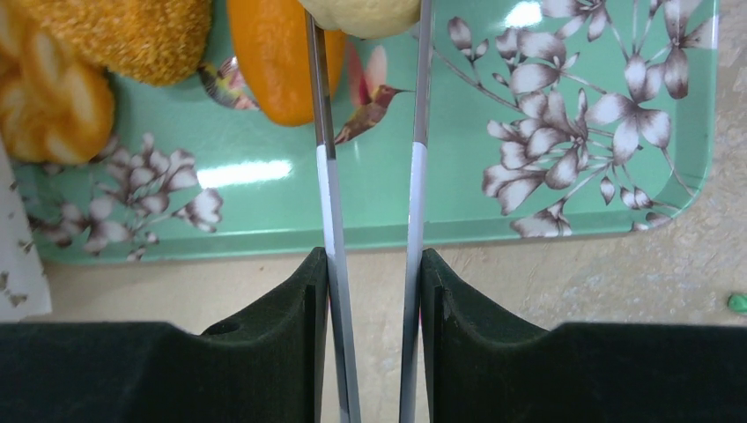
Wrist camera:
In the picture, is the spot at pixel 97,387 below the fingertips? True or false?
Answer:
True.
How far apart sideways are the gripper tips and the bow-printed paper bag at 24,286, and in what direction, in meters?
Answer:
left by 0.181
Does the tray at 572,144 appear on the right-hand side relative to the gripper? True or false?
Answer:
True.
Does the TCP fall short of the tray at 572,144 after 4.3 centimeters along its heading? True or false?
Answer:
True.
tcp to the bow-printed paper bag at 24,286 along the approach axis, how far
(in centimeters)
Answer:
1.1
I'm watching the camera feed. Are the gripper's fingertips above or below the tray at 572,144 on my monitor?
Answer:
Below.
